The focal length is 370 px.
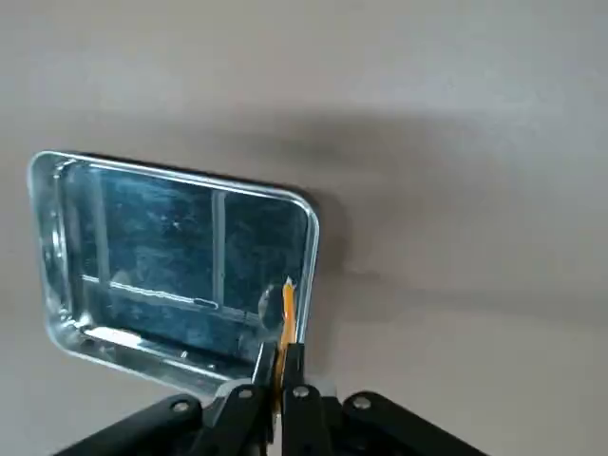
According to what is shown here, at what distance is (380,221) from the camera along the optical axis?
0.275 m

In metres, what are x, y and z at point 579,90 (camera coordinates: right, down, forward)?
(0.166, -0.084, 0.221)

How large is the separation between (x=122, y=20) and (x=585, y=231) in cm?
37.0

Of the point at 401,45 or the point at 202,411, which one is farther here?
the point at 401,45

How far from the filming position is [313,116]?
0.267 metres

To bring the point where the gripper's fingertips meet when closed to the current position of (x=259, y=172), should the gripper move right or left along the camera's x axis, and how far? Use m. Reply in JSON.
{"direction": "left", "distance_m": 0.027}

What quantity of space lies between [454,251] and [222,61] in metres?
0.221

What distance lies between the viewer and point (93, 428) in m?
0.427

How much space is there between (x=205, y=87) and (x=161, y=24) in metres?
0.058

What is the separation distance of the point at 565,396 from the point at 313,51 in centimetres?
31.3

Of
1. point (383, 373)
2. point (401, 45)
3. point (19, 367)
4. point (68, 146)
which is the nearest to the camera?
point (401, 45)

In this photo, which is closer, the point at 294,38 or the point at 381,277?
the point at 294,38

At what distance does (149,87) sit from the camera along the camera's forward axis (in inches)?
11.59

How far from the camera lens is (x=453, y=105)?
241mm

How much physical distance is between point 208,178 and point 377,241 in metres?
0.143

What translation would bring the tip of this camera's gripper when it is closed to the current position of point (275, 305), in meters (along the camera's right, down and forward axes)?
(-0.016, 0.010, 0.159)

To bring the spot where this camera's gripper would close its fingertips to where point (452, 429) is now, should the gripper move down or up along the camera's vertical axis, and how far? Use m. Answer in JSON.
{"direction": "down", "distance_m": 0.114}

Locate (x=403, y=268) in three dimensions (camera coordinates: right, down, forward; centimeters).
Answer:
(7.5, 3.0, 28.0)

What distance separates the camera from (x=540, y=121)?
23.1 cm

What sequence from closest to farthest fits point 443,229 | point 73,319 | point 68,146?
point 443,229 < point 68,146 < point 73,319

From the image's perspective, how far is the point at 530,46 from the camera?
0.221 metres

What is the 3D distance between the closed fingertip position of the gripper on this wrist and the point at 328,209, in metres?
0.148

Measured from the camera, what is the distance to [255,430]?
0.095 m

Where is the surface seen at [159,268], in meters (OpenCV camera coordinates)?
(-0.135, 0.036, 0.338)

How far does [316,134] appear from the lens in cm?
27.0

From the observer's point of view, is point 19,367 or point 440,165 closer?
point 440,165

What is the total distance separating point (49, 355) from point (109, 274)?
15.2cm
